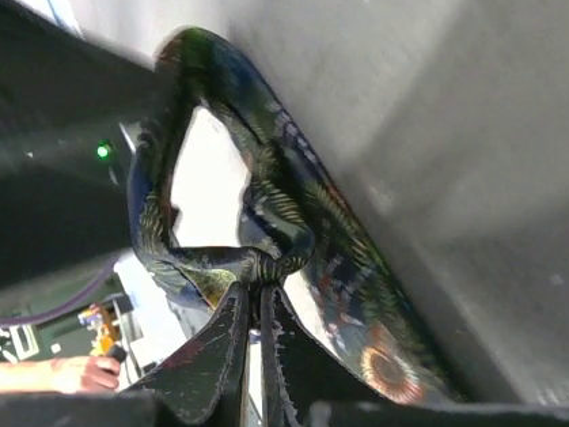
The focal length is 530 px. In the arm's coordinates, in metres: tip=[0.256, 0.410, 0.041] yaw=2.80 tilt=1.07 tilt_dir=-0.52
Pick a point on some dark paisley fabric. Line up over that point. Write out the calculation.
Dark paisley fabric: at (296, 225)
Going straight down, the gripper lands at: (311, 270)
Offset right in the picture ≈ -0.001 m
Offset up in the picture ≈ 0.019 m
Picture right, in the arm's axes = (cos(yaw), sin(yaw)) = (cos(2.80), sin(2.80)) = (-0.942, 0.335)
Picture up, in the arm's axes = (-sin(yaw), cos(yaw)) = (-0.335, -0.942)
Move = offset right × picture right + offset up × picture up = -0.001 × (-0.942, 0.335) + 0.019 × (-0.335, -0.942) = (-0.005, -0.018) m
Goal = tip + move = (0.256, 0.410) + (-0.005, -0.018) = (0.251, 0.392) m
Distance to move = √((-0.005)² + (-0.018)²) = 0.019 m
Lined up already (within 0.02 m)? 0.019 < 0.02, so yes
